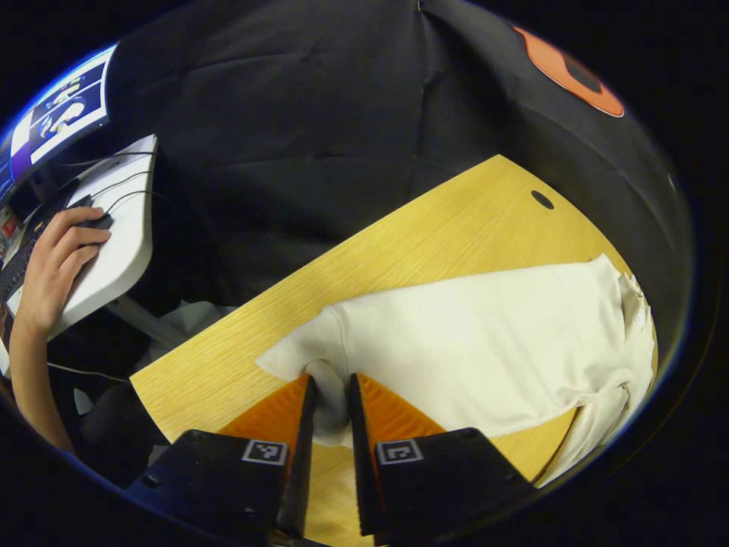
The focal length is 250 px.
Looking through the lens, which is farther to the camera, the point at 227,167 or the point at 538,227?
the point at 227,167

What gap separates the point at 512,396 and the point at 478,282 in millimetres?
124

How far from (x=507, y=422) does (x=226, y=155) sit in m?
0.774

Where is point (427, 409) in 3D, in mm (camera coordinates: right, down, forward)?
(50, 111, 148)

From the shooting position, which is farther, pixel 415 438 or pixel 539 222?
pixel 539 222

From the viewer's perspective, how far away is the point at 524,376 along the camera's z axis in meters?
0.164

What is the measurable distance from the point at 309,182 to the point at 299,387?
64.5 centimetres

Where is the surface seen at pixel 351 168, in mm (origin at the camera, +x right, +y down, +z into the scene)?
(-28, -336, 625)

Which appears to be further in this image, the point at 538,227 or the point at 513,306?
the point at 538,227

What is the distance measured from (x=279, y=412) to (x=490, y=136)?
715mm

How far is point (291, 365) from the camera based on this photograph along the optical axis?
152 mm

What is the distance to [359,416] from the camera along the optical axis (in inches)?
3.66

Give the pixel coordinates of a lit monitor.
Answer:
(54, 121)

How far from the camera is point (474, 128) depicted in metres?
0.484

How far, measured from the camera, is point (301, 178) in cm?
61.7

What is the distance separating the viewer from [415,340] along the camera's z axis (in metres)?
0.179

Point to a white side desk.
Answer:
[121,220]

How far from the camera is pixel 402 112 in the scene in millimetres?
490

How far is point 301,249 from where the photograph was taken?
83.9 cm
